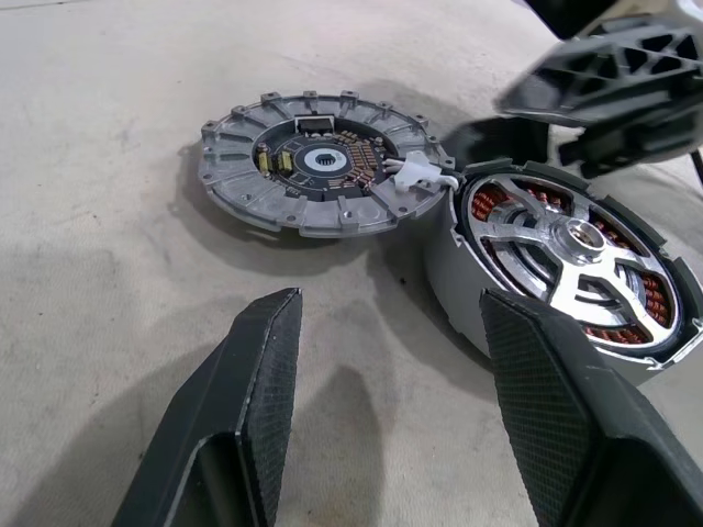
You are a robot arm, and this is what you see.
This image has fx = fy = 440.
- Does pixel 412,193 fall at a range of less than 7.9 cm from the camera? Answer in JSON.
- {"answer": false}
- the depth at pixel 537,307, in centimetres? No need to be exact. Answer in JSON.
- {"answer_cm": 8}
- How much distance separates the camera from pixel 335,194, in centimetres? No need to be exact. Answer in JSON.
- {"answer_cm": 15}
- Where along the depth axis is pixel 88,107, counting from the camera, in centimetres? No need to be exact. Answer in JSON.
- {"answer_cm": 18}
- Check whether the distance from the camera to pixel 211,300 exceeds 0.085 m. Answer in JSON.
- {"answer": true}
